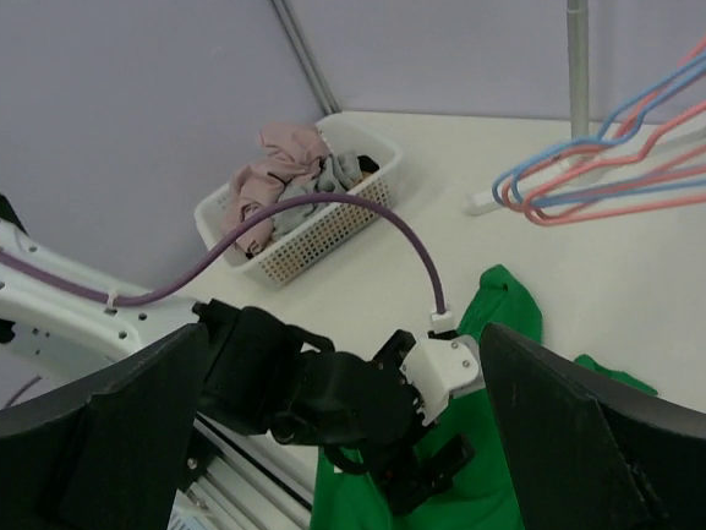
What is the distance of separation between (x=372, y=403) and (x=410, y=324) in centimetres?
35.3

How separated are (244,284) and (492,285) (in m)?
0.45

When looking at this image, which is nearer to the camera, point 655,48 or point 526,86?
point 655,48

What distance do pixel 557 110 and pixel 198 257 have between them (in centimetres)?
75.5

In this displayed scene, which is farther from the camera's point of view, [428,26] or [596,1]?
[428,26]

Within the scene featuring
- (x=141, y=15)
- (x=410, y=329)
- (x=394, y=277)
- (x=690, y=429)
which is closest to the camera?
(x=690, y=429)

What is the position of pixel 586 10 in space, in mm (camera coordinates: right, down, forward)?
(273, -297, 557)

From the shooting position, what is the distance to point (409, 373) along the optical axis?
41.9 centimetres

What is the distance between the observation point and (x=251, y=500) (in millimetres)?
586

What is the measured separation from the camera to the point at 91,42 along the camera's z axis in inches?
30.13

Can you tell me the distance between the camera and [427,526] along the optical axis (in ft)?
1.56

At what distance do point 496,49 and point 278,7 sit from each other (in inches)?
18.60

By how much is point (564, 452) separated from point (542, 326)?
0.54 meters

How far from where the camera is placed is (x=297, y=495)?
569 millimetres

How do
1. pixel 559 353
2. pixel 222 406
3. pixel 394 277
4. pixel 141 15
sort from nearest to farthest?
1. pixel 222 406
2. pixel 559 353
3. pixel 394 277
4. pixel 141 15

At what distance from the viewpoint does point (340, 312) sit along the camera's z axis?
73.4cm

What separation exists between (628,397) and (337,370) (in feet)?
0.80

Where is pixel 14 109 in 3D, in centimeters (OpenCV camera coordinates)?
(-51.3, -23.5, 71.3)

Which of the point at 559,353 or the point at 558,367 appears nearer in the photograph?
the point at 558,367

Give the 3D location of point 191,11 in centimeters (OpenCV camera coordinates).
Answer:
(-29.8, -46.7, 87.5)

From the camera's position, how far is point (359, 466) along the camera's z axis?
426 millimetres

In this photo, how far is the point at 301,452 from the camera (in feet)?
1.99

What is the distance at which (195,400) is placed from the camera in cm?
13.5
